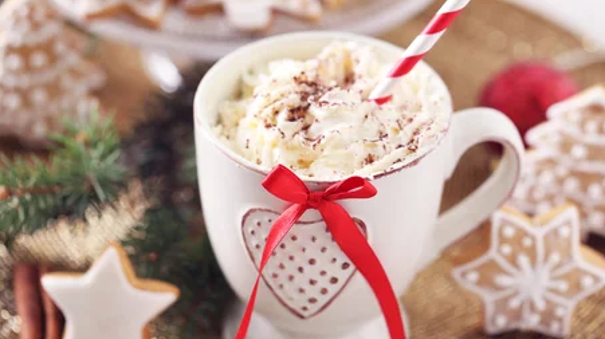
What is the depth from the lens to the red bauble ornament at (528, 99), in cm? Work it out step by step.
Edge pixels: (479, 102), (577, 88)
Physical size parallel to the image plane: about 4.8 cm
Size in pixels = sqrt((577 - 479)^2 + (102 - 88)^2) = 99 px
Focal length: about 1250 px
Distance from the camera = focal length * physical size / size in pixels = 1250 * 4.8 / 99 = 60.6 cm
